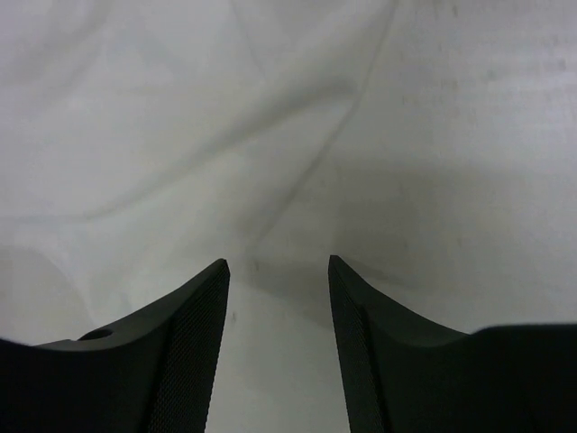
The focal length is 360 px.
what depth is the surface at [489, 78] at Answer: 0.115 metres
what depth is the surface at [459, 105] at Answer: 0.120 metres
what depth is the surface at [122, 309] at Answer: 0.224 metres
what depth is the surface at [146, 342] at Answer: 0.070 metres
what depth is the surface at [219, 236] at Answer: 0.177 metres
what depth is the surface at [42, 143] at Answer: 0.237 metres
